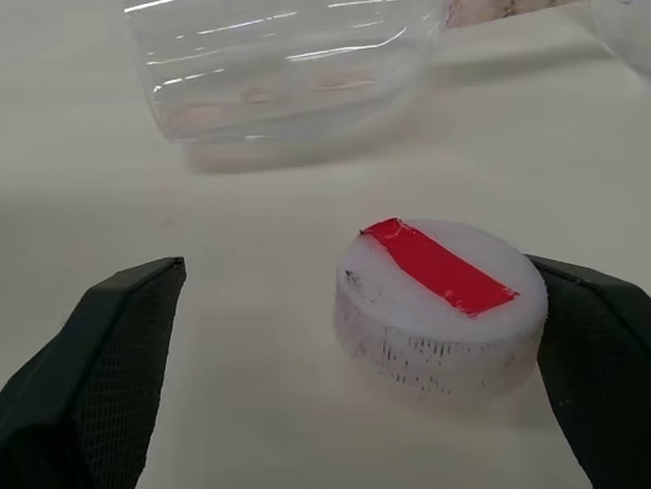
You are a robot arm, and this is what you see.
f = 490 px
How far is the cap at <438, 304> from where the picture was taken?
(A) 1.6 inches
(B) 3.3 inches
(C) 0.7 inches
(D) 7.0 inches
B
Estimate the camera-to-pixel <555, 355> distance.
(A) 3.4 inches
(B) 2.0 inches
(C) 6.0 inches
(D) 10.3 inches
A
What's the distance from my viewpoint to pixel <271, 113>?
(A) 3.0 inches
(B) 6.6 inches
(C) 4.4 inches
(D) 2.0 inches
B
